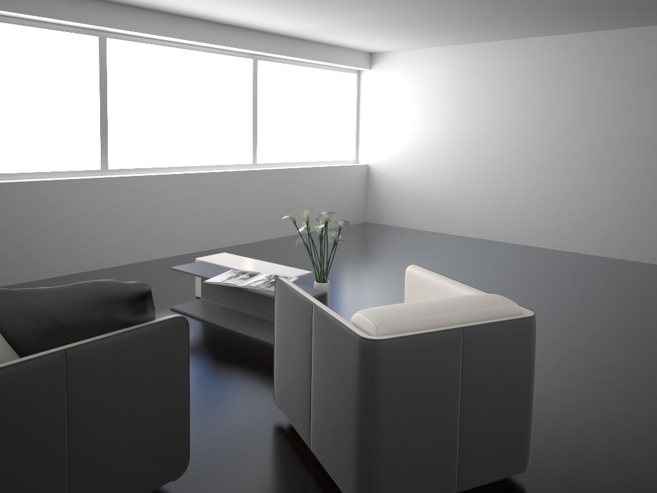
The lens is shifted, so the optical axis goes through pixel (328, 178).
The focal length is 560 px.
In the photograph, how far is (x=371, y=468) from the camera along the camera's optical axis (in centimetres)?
186

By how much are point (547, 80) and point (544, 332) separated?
3.73 metres

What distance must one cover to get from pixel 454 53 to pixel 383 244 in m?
2.70

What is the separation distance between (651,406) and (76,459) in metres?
2.63

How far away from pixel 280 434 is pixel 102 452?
0.87 metres

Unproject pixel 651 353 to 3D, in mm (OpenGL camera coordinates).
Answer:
(2002, -1082, -3501)

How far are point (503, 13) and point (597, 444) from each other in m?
4.07

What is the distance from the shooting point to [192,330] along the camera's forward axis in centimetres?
375

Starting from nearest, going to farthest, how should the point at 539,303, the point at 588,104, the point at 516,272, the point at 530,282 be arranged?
1. the point at 539,303
2. the point at 530,282
3. the point at 516,272
4. the point at 588,104

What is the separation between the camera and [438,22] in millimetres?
5943

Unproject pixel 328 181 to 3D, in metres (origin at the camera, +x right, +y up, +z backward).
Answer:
(0.00, -0.04, -7.77)

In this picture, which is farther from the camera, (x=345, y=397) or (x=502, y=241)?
(x=502, y=241)

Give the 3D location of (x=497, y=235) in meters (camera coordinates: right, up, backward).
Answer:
(2.14, -0.72, -7.14)

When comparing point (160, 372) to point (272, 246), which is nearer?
point (160, 372)

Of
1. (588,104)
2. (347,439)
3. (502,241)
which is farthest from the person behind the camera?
(502,241)

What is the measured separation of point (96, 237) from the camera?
5.31m

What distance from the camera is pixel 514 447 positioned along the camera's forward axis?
2.11m

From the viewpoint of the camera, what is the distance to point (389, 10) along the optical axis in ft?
17.7

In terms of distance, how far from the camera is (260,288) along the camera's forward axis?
3620mm

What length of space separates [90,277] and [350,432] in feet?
12.5

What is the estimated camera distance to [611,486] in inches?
85.0

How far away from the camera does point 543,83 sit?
6664 mm
